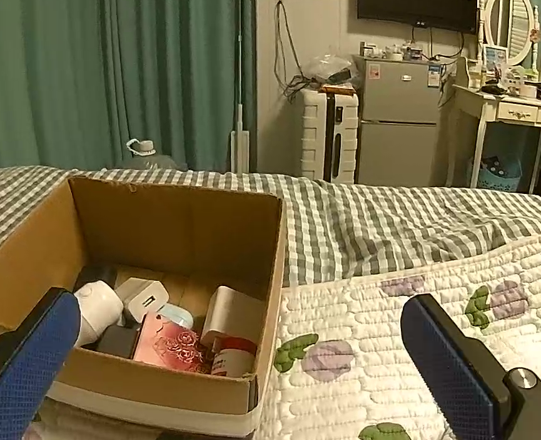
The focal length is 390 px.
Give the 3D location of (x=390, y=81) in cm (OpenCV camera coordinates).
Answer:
(58.3, -64.5, 169.6)

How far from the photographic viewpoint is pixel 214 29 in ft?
6.653

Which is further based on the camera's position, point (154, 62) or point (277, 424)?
point (154, 62)

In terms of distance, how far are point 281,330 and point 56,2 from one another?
1884 mm

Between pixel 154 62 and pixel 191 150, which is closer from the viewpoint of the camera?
pixel 154 62

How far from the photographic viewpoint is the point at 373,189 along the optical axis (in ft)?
2.000

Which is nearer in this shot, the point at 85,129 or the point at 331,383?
the point at 331,383

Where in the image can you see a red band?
[234,352]

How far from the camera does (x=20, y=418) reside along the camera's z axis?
0.064 meters

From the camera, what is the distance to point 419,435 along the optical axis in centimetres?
24.9

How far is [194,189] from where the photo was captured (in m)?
0.348

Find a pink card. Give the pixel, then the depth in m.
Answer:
[174,346], 0.292 m

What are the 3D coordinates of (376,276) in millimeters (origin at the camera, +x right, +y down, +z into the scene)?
(111, 61, 391)

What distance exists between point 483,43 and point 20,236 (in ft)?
7.612

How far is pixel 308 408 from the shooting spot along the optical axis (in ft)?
0.919

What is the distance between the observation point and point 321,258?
17.26 inches

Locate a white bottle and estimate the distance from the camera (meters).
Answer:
[99, 312], 0.293 meters

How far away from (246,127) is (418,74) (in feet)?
3.463

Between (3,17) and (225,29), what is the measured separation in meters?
1.266

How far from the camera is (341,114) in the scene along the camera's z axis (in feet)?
5.707

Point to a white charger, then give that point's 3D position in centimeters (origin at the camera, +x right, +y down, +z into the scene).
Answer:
[144,298], at (-10.9, 7.0, 32.1)
